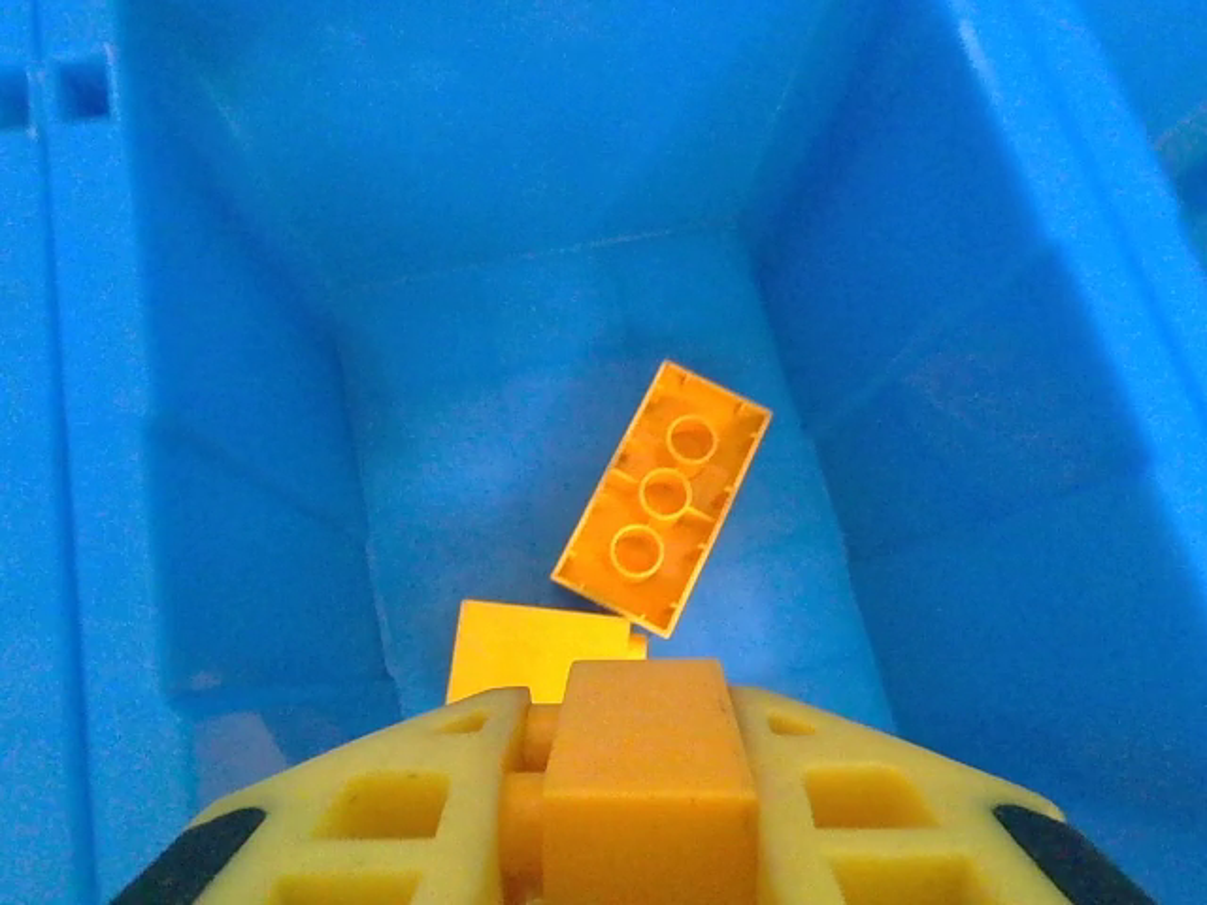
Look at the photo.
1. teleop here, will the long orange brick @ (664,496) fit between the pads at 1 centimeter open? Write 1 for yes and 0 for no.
0
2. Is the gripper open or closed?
closed on an object
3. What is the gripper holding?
an orange toy brick
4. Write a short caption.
A yellow gripper holds a toy brick over a blue bin with more bricks inside.
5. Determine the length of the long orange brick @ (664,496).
Approximately 6.1 centimeters
